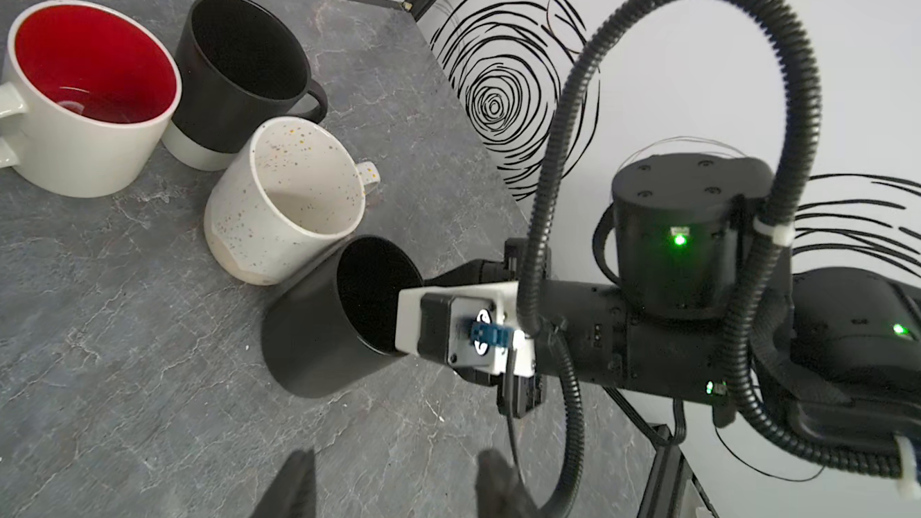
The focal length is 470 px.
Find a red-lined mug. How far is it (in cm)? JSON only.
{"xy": [81, 119], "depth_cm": 24.2}
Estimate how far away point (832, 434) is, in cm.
19.8
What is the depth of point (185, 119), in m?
0.327
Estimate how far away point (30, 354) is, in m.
0.249
